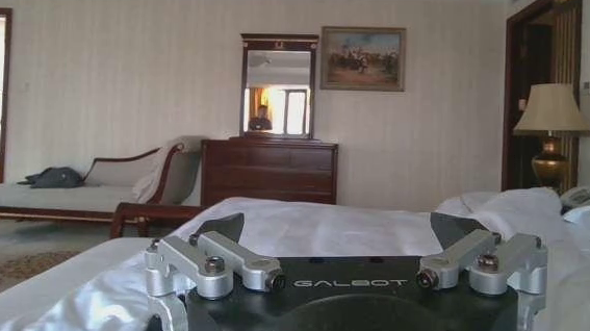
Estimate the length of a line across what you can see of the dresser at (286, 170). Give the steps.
Actual span ≈ 114.2 cm
Edges: (202, 173), (336, 169)
Apparent span = √((336 - 202)² + (173 - 169)²) = 134 px
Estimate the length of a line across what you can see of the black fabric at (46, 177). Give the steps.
Actual span ≈ 49.3 cm
Edges: (25, 177), (81, 177)
Apparent span = 81 - 25 = 56 px
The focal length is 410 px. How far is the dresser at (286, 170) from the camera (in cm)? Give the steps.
Depth = focal length · actual span / apparent span = 410 · 114.2 / 134 = 349.4 cm
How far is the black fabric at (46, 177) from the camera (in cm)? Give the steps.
Depth = focal length · actual span / apparent span = 410 · 49.3 / 56 = 360.9 cm
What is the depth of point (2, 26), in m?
4.034
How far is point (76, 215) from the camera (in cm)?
327.6
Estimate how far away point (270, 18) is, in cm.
395.4
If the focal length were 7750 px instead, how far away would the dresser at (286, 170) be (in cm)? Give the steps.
Depth = focal length · actual span / apparent span = 7750 · 114.2 / 134 = 6604.9 cm
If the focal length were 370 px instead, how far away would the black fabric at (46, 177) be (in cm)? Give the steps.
Depth = focal length · actual span / apparent span = 370 · 49.3 / 56 = 325.7 cm
